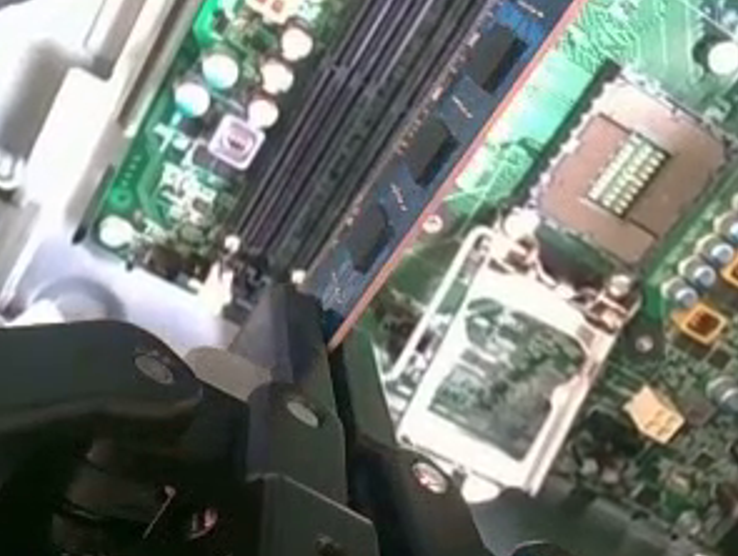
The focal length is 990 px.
Comparing how far point (671, 386) and point (333, 346) are from the camera, the nearer is point (333, 346).
The distance from the camera to point (459, 151) is 15.0 cm.
Between point (454, 46) and point (554, 376), the one lying at greater depth is point (554, 376).
